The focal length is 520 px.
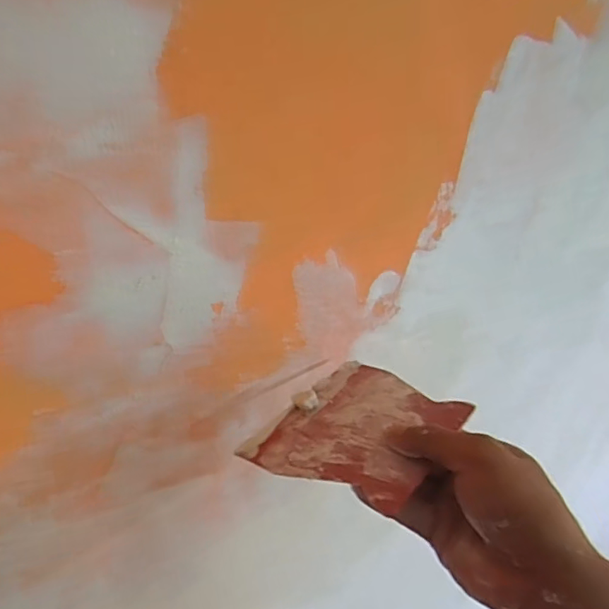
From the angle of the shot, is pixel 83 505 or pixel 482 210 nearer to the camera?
pixel 83 505

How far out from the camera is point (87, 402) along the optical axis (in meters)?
0.291

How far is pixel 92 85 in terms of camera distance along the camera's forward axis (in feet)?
0.762

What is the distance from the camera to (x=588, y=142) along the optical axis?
542 mm

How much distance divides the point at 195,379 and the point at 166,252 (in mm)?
89

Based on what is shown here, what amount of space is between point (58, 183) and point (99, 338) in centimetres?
8.5

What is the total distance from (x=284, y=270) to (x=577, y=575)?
227 millimetres

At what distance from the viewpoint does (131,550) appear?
356 millimetres

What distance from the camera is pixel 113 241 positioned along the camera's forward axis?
264mm

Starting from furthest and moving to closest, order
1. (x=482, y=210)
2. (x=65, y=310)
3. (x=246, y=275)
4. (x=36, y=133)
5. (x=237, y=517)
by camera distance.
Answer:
1. (x=482, y=210)
2. (x=237, y=517)
3. (x=246, y=275)
4. (x=65, y=310)
5. (x=36, y=133)

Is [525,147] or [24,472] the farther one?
[525,147]

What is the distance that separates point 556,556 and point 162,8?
1.022 feet

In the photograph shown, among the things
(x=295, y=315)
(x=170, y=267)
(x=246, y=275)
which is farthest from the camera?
(x=295, y=315)

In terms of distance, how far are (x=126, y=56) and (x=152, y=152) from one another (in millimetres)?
44

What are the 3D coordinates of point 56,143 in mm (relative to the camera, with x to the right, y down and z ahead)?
(-110, -71, 233)

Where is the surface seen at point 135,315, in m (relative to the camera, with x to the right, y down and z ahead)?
(-0.093, 0.006, 0.288)

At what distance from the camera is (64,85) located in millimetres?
227

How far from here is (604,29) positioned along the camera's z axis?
1.553 ft

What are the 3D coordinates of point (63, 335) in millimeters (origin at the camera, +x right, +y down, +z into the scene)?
(-123, 16, 268)

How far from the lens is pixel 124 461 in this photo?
1.052 feet

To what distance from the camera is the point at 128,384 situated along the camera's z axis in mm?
303

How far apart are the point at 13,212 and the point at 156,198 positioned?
0.067 meters

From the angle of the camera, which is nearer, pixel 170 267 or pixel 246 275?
pixel 170 267
